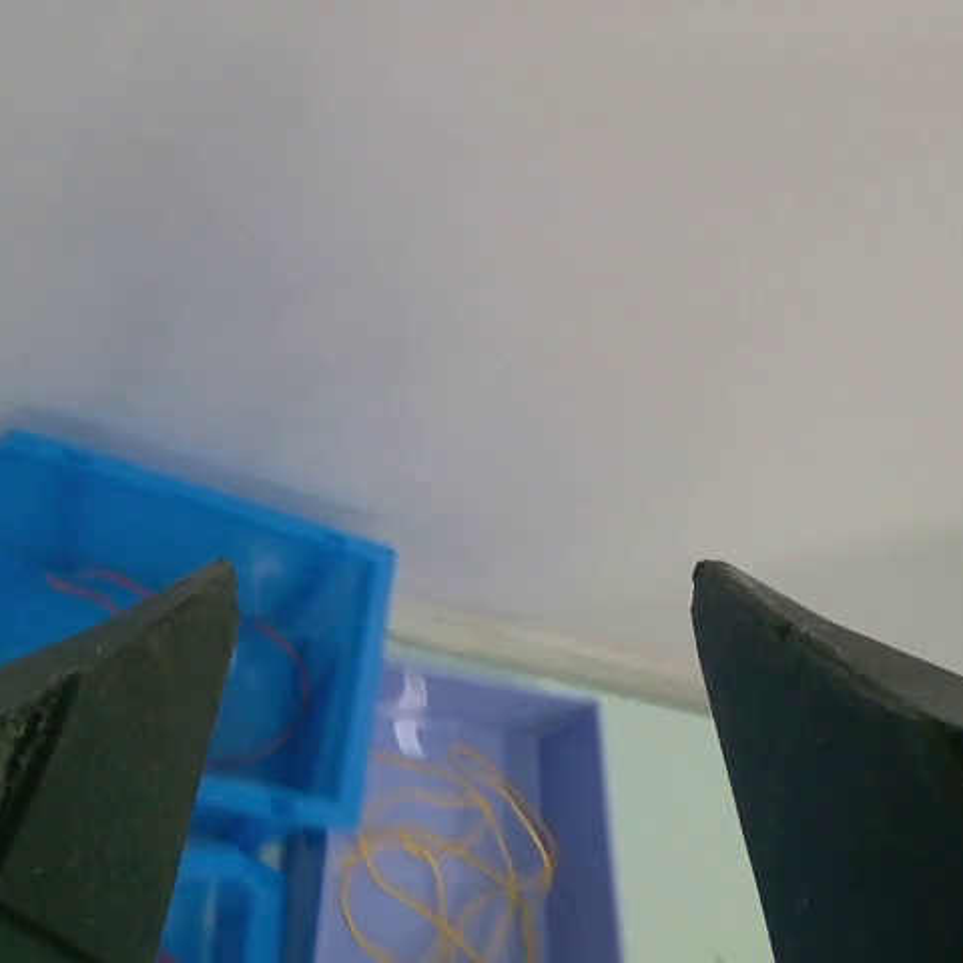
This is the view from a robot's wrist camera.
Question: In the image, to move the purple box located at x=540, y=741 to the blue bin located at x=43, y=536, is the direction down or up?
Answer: Up

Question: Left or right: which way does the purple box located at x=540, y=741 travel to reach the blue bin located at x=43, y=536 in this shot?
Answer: Left

